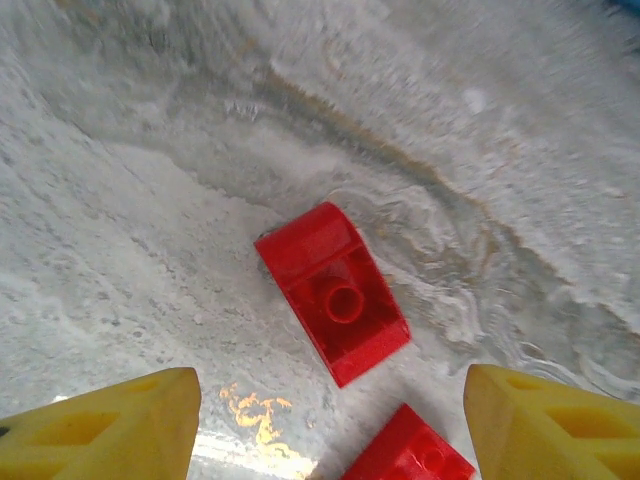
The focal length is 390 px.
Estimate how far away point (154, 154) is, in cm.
13.6
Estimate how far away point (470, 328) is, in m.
0.169
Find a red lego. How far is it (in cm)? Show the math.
Location: (318, 260)
Opposite edges: (294, 220), (379, 361)
Span in the image = sqrt((379 - 294)^2 + (361 - 220)^2) = 165 px
True span ≈ 5.9 cm
Depth = focal length * true span / span in the image = 390 * 5.9 / 165 = 13.9 cm
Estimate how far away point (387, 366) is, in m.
0.161
